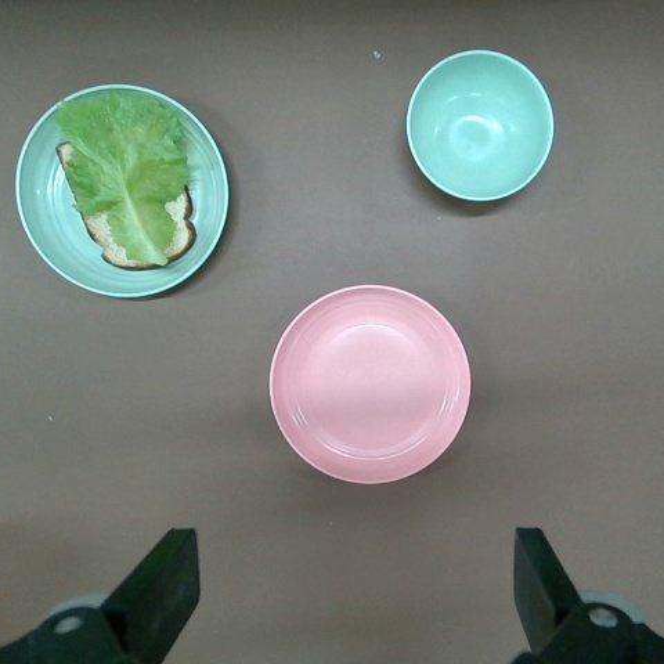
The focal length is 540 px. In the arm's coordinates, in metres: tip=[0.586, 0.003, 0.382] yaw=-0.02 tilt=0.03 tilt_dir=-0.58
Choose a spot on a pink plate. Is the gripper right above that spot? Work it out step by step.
Pink plate: pixel (370, 382)
Spot straight below the gripper: (372, 360)
Error right in the picture: about -0.004 m
Error up in the picture: about -0.022 m
Picture right, in the arm's axes = (cos(yaw), sin(yaw)) = (cos(-0.02), sin(-0.02)) = (1.000, -0.020)
Picture up, in the arm's axes = (-sin(yaw), cos(yaw)) = (0.020, 1.000)
Move = error right * picture right + error up * picture up = -0.004 * (1.000, -0.020) + (-0.022) * (0.020, 1.000) = (-0.004, -0.022) m
Target = tip + move = (0.586, 0.003) + (-0.004, -0.022) = (0.582, -0.019) m
Length of the move = sqrt((-0.004)^2 + (-0.022)^2) = 0.022 m
Lined up (within 0.02 m)? 0.022 >= 0.02, so no
